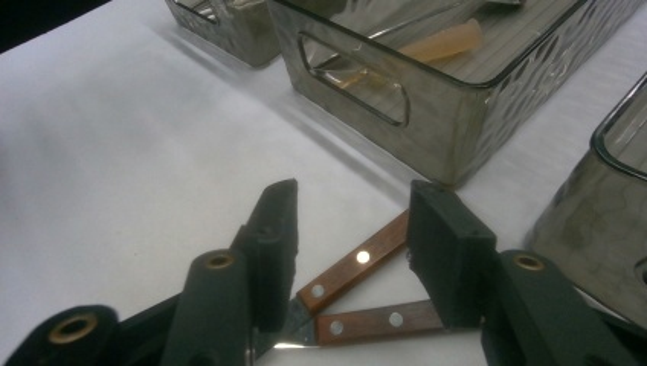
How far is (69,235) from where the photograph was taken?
8.52 inches

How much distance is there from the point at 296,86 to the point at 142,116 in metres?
0.133

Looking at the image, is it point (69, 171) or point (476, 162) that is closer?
point (476, 162)

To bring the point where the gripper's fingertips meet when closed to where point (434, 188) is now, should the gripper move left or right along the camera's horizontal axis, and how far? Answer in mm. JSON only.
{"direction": "right", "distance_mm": 21}

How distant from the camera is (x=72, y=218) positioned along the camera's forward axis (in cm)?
22.4

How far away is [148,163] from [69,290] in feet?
0.306

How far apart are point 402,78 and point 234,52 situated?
19.3 centimetres

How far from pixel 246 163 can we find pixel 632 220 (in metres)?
0.194

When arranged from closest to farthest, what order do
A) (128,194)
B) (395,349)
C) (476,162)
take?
(395,349) < (476,162) < (128,194)

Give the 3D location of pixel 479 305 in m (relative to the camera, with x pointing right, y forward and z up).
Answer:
(0.034, 0.071, -0.027)

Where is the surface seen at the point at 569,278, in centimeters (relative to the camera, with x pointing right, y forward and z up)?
(11.0, 14.6, -4.2)

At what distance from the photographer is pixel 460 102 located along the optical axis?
133mm

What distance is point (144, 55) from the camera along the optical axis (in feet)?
1.066

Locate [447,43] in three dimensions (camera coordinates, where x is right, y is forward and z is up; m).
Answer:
(0.089, 0.235, 0.099)

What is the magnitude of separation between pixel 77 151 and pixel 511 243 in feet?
1.021

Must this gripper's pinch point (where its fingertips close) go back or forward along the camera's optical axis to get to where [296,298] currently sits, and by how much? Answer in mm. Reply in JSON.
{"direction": "forward", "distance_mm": 48}

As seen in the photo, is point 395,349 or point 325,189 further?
point 325,189

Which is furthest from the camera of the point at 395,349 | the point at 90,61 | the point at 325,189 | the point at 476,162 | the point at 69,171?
the point at 90,61

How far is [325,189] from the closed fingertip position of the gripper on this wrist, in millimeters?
91

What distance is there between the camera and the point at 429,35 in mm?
241

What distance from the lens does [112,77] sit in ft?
1.029

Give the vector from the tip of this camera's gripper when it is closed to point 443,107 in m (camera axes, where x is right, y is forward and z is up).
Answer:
(0.043, 0.029, 0.039)

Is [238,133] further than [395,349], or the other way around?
[238,133]

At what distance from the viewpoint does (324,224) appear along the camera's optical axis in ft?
0.622

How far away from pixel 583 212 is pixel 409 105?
8.1 cm

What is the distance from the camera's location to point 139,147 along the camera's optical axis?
25.3cm

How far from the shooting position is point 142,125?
26.6 cm
